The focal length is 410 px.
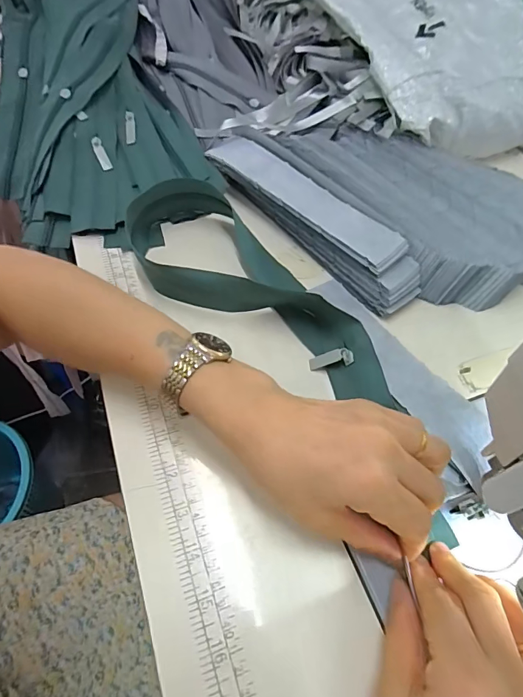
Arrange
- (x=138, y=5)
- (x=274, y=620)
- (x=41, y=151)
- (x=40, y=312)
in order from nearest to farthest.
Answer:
(x=274, y=620), (x=40, y=312), (x=41, y=151), (x=138, y=5)

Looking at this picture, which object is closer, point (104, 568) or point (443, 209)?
point (443, 209)

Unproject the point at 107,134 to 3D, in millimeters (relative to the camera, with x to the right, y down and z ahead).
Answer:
(-163, -226, 432)

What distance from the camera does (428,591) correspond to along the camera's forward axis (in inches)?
8.34

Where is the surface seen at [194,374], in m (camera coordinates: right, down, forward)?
(-0.040, 0.015, 0.245)

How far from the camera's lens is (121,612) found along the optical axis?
1.421 feet

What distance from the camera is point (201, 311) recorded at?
34.9 cm

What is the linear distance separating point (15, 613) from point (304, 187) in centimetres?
49.9

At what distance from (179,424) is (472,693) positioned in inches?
8.19

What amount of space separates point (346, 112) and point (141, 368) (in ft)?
1.187

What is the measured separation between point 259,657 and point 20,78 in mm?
588

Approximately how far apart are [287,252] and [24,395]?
2.791 ft

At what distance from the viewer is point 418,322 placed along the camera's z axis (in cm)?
36.9

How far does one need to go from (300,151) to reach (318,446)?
0.315 metres

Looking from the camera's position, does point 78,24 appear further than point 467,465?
Yes

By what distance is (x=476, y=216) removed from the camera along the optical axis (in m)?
0.374

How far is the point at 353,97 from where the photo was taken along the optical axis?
0.443 meters

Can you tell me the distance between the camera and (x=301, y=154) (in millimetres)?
408

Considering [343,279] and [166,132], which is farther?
[166,132]

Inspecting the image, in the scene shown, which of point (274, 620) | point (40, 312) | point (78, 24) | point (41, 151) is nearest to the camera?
point (274, 620)

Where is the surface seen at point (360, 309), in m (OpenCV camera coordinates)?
(0.085, -0.034, 0.354)

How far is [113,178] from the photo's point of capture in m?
0.428

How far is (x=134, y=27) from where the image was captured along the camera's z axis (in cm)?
50.8
